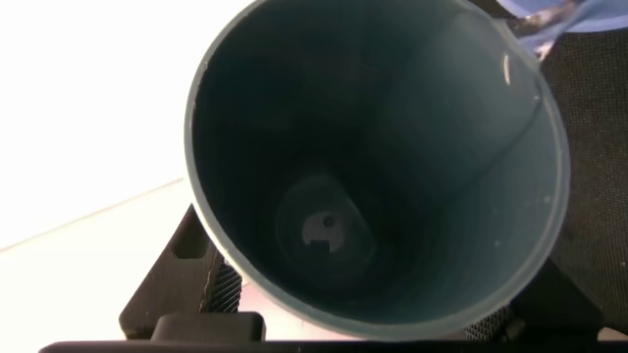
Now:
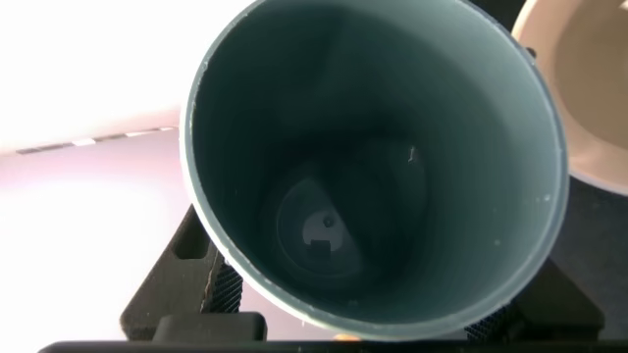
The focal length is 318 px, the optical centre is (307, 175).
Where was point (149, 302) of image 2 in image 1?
on the gripper
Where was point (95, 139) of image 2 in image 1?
hidden
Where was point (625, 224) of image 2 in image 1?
out of view
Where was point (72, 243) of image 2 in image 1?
out of view
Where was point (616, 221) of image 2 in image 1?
out of view
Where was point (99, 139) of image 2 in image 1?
hidden
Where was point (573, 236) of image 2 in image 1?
out of view
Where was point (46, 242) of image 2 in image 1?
out of view
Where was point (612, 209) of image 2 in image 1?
out of view
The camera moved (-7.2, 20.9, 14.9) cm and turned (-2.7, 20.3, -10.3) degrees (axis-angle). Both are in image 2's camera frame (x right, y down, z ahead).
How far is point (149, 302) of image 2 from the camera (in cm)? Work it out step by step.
In image 1: it moves with the camera, so can't triangulate
Depth ≈ 7.0 cm
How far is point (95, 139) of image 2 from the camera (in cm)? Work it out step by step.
In image 1: hidden, so can't triangulate
Depth ≈ 49.4 cm
